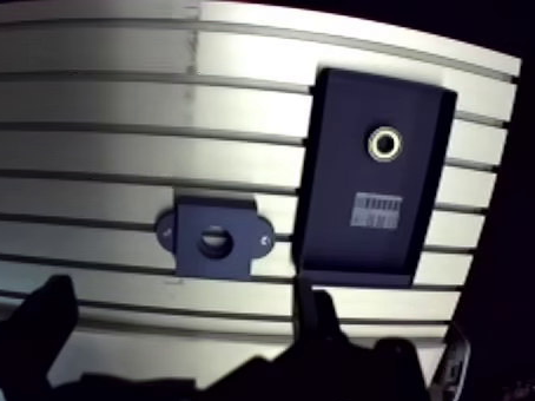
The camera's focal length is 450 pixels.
I need the width of the white label. Reply in plain English.
Answer:
The breadth of the white label is about 3.6 centimetres.
